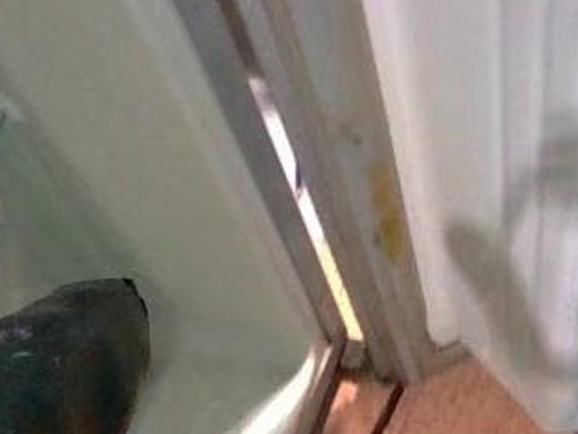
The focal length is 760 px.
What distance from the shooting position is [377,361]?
0.39 m

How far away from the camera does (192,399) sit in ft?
1.35

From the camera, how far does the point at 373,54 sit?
9.68 inches

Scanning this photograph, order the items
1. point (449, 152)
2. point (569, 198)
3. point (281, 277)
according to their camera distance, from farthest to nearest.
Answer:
point (281, 277), point (449, 152), point (569, 198)

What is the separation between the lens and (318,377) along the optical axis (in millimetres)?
406

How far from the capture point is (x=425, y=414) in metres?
0.43

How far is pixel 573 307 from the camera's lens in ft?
0.75

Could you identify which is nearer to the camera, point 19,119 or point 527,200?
point 527,200

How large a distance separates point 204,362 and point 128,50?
0.723ft

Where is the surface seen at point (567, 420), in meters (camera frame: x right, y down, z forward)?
(0.112, 0.081, 0.289)

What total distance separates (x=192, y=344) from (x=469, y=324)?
0.537 ft

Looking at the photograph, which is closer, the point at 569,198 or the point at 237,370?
the point at 569,198

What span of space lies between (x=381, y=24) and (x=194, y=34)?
0.189 feet

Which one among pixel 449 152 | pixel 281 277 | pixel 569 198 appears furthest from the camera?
pixel 281 277

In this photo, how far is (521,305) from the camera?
0.26m

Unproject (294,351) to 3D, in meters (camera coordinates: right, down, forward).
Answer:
(0.003, 0.074, 0.405)

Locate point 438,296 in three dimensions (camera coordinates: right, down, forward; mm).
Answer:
(70, 37, 344)

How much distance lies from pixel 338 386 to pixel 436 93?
249 millimetres

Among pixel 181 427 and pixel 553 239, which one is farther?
pixel 181 427

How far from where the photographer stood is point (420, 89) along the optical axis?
0.796 feet

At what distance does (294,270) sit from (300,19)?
144mm

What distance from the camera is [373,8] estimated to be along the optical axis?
9.10 inches

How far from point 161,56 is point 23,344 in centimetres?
18.0
